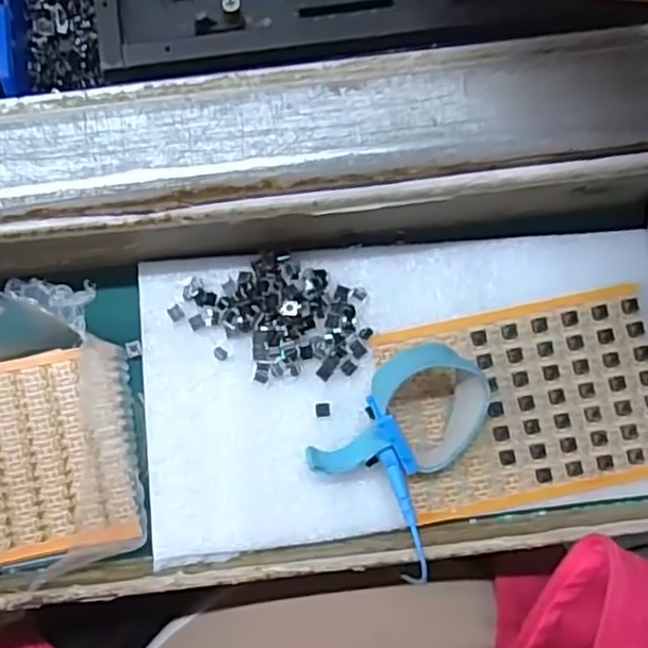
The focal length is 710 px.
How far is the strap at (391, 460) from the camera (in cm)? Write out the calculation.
Opposite edges: (437, 343), (416, 581)
Physical size ≈ 10.1 cm
Size in pixels = sqrt((437 - 416)^2 + (581 - 343)^2) = 239 px
Distance from the camera = focal length * physical size / size in pixels = 710 * 10.1 / 239 = 30.0 cm
